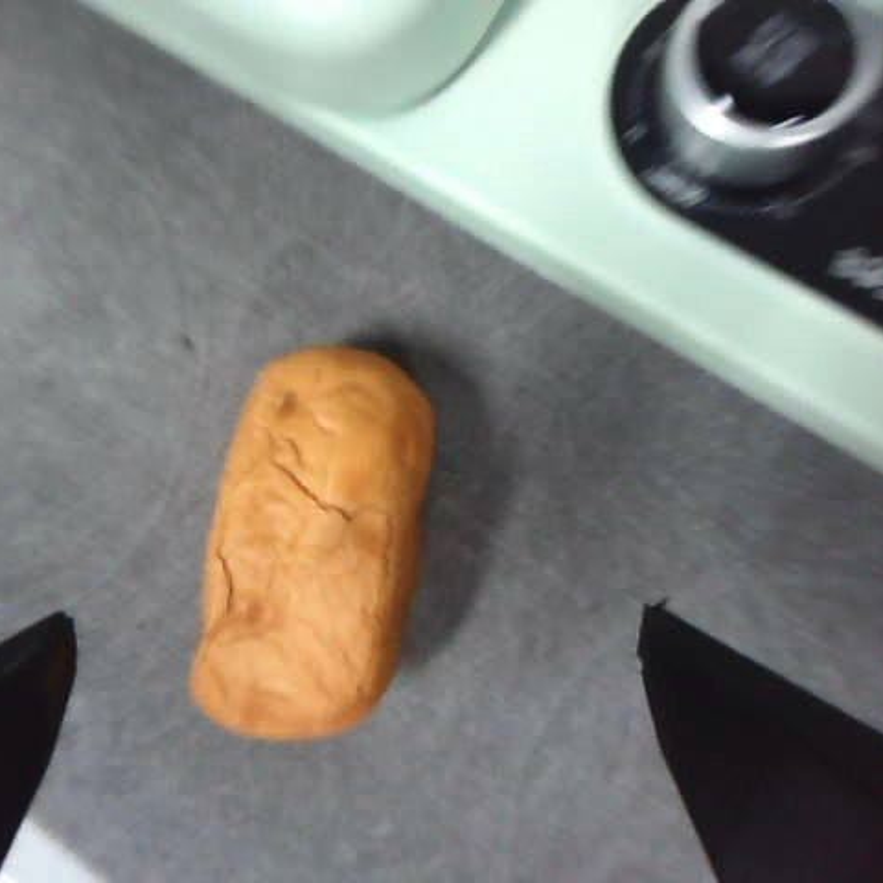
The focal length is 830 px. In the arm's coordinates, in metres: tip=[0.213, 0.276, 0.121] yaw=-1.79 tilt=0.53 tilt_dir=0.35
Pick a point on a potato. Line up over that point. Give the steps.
Potato: pixel (315, 538)
Spot straight below the gripper: (471, 579)
Gap right in the image ≈ -0.025 m
Gap up in the image ≈ 0.012 m
Image right, in the arm's axes = (cos(yaw), sin(yaw)) = (cos(-1.79), sin(-1.79)) = (-0.217, -0.976)
Image up, in the arm's axes = (-sin(yaw), cos(yaw)) = (0.976, -0.217)
Move = gap right × image right + gap up × image up = -0.025 × (-0.217, -0.976) + 0.012 × (0.976, -0.217) = (0.017, 0.022) m
New position = tip + move = (0.213, 0.276) + (0.017, 0.022) = (0.230, 0.298) m
Distance to move = √(0.017² + 0.022²) = 0.028 m
Already lined up (within 0.02 m)? 0.028 ≥ 0.02, so no
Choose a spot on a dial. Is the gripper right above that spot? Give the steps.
Dial: pixel (760, 74)
Spot straight below the gripper: (471, 579)
Gap right in the image ≈ 0.059 m
Gap up in the image ≈ 0.091 m
Image right, in the arm's axes = (cos(yaw), sin(yaw)) = (cos(-1.79), sin(-1.79)) = (-0.217, -0.976)
Image up, in the arm's axes = (-sin(yaw), cos(yaw)) = (0.976, -0.217)
Move = gap right × image right + gap up × image up = 0.059 × (-0.217, -0.976) + 0.091 × (0.976, -0.217) = (0.076, -0.077) m
New position = tip + move = (0.213, 0.276) + (0.076, -0.077) = (0.289, 0.199) m
Distance to move = √(0.076² + (-0.077)²) = 0.108 m
Lined up (within 0.02 m)? 0.108 ≥ 0.02, so no
